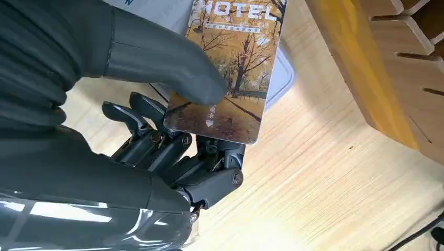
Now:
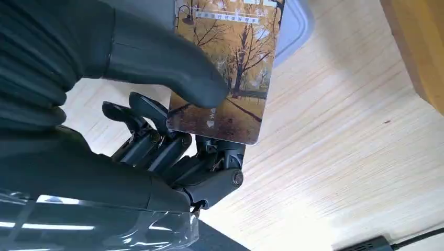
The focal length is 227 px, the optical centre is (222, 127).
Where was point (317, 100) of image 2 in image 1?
[298, 132]
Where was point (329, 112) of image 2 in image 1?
[307, 142]
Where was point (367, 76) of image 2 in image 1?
[332, 112]
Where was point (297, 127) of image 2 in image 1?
[284, 156]
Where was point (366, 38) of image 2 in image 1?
[329, 84]
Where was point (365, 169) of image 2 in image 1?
[339, 190]
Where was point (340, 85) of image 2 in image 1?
[314, 120]
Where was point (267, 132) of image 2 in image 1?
[260, 162]
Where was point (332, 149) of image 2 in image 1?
[313, 174]
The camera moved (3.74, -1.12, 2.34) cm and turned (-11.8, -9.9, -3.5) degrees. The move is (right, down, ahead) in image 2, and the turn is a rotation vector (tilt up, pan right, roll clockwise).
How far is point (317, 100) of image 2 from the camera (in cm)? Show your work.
Match in image 1: (298, 132)
Lens distortion: small
Without the rotation = (298, 132) rotated by (11.8, 9.9, 3.5) degrees = (348, 90)
Disparity in x = 348 − 317 = 31 px
Pixels from centre = 348 − 222 = 126 px
Depth = (focal length × move right − pixels from centre × move ahead) / disparity = (227 × 3.74 − 126 × 2.34) / 31 = (848.98 − 294.84) / 31 = 554.14 / 31 = 17.9 cm
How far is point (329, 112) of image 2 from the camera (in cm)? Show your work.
Match in image 1: (307, 142)
Lens distortion: small
Without the rotation = (307, 142) rotated by (11.8, 9.9, 3.5) degrees = (356, 101)
Disparity in x = 356 − 329 = 27 px
Pixels from centre = 356 − 222 = 134 px
Depth = (focal length × move right − pixels from centre × move ahead) / disparity = (227 × 3.74 − 134 × 2.34) / 27 = (848.98 − 313.56) / 27 = 535.42 / 27 = 19.8 cm
